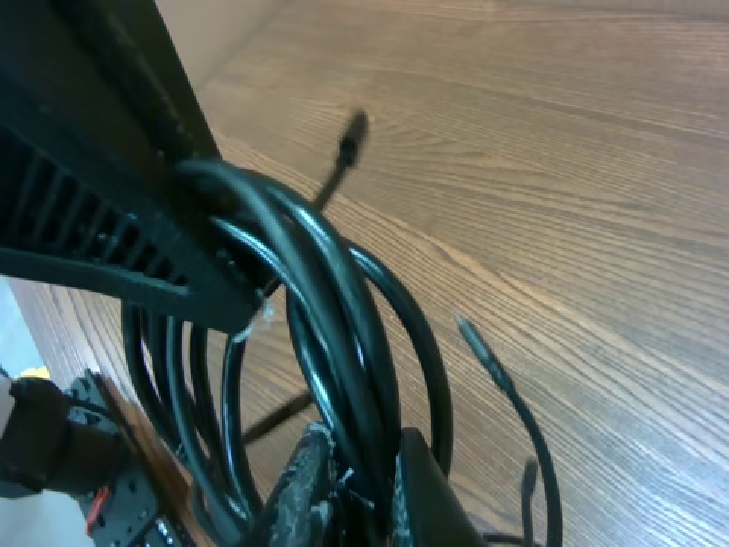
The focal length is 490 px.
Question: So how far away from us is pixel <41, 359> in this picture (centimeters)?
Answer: Its depth is about 73.9 centimeters.

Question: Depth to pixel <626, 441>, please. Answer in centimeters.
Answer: Roughly 34.4 centimeters.

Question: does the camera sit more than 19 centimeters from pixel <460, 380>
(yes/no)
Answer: yes

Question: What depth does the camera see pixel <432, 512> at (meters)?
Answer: It's roughly 0.062 meters from the lens.

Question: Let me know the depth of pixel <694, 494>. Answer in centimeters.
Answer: Somewhere near 31.1 centimeters.

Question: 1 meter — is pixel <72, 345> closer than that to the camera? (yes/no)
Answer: yes

